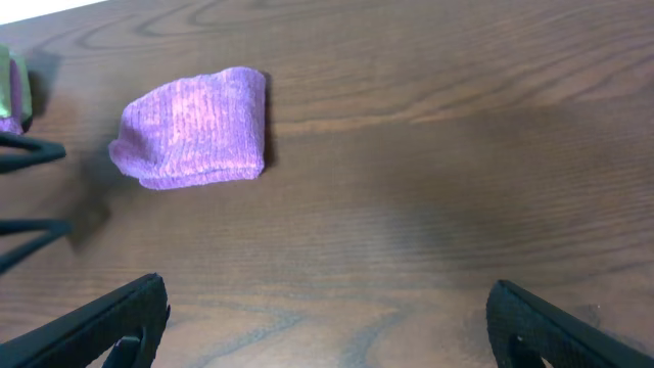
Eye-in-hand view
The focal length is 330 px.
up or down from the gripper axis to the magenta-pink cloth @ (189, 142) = Down.
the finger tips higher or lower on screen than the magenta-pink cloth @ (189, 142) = Lower.
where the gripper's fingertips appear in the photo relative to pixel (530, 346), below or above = Above.
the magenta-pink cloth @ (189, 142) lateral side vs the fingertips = Left.
